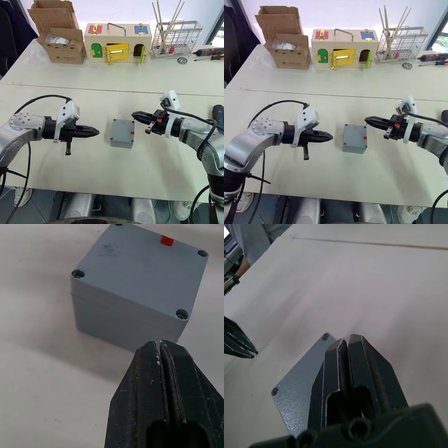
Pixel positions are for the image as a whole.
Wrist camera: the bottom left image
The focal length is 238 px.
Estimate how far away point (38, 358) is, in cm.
16.4
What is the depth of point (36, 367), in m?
0.16
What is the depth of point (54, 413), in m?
0.15
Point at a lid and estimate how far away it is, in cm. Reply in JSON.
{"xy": [141, 264], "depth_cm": 15.6}
